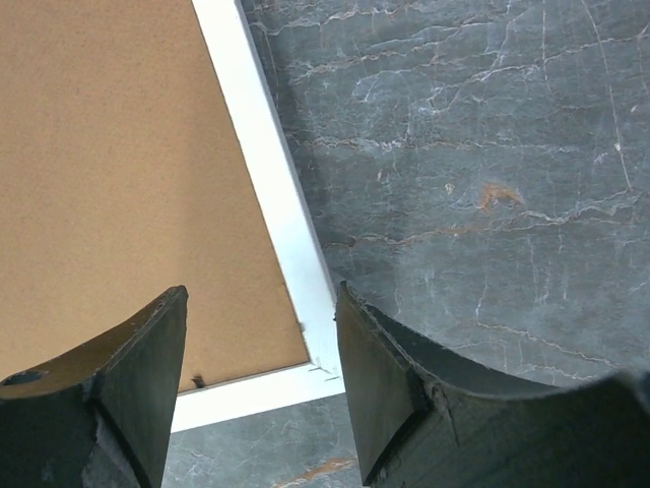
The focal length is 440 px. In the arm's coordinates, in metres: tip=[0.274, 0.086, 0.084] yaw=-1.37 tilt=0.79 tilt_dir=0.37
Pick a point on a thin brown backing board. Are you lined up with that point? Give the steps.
Thin brown backing board: pixel (47, 197)
Where the gripper would land if it went straight down: (284, 264)
Error right in the image ≈ -0.124 m
Error up in the image ≈ 0.032 m
Image right, in the arm's axes = (cos(yaw), sin(yaw)) = (cos(-1.37), sin(-1.37)) = (0.199, -0.980)
Image up, in the arm's axes = (-sin(yaw), cos(yaw)) = (0.980, 0.199)
Move = error right × image right + error up × image up = -0.124 × (0.199, -0.980) + 0.032 × (0.980, 0.199) = (0.007, 0.128) m
Goal = tip + move = (0.274, 0.086) + (0.007, 0.128) = (0.281, 0.214) m
Length of the move = √(0.007² + 0.128²) = 0.128 m
Lined up (within 0.02 m)? 0.128 ≥ 0.02, so no
